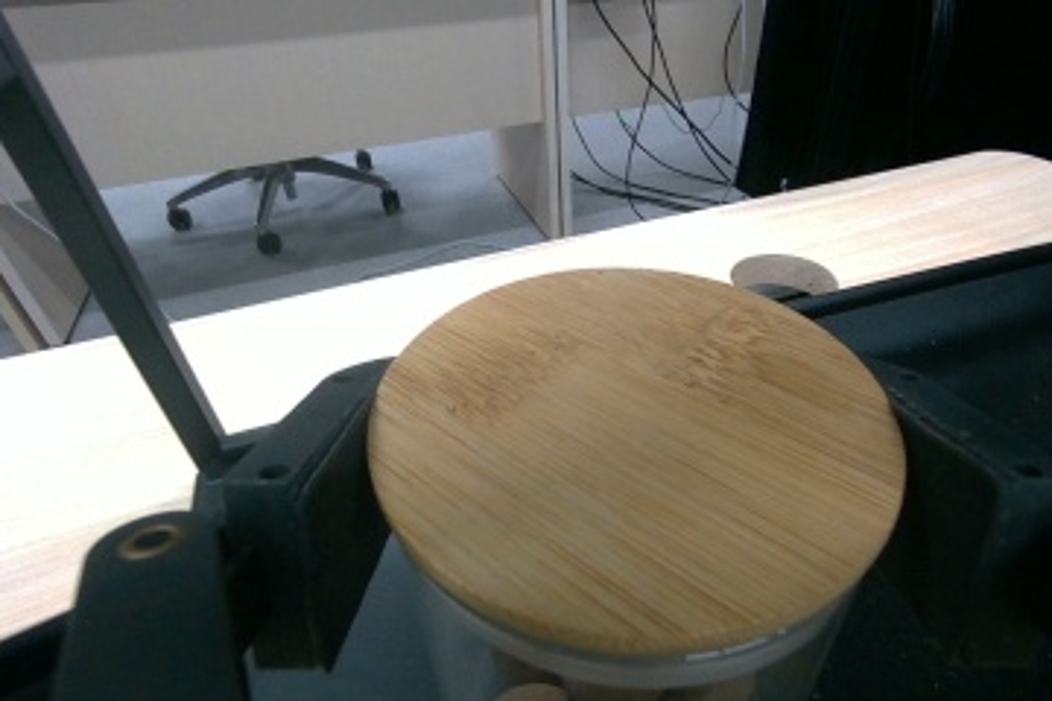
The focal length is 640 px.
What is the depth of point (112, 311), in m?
0.163
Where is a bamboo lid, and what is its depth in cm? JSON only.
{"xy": [638, 439], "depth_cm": 6.7}
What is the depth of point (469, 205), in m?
1.883
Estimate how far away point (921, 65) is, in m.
1.089
